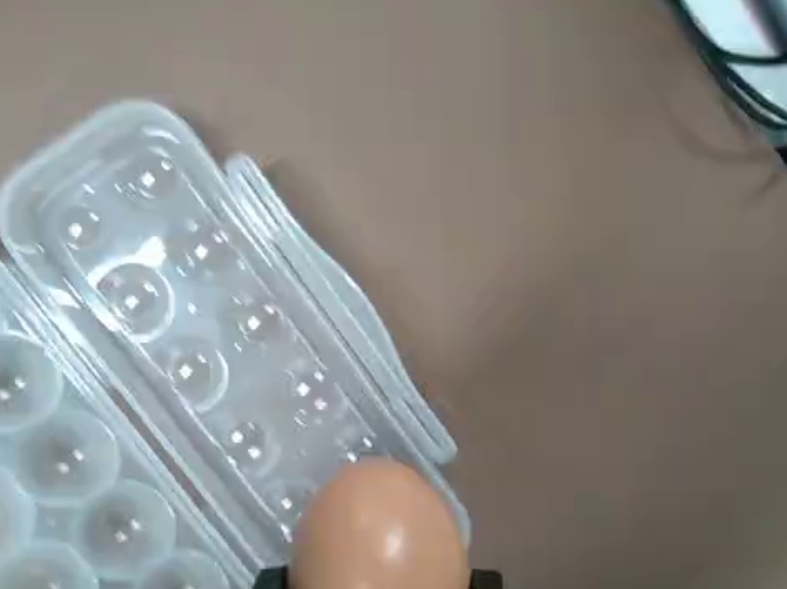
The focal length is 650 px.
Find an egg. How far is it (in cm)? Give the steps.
Position in the image: (378, 569)
Endpoints: (290, 588), (466, 588)
Size in the image = 466 - 290 = 176 px
Physical size ~ 3.9 cm
Distance = focal length * physical size / size in the image = 650 * 3.9 / 176 = 14.4 cm
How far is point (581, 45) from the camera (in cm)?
36.0
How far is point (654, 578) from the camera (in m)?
0.398
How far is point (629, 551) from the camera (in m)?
0.394
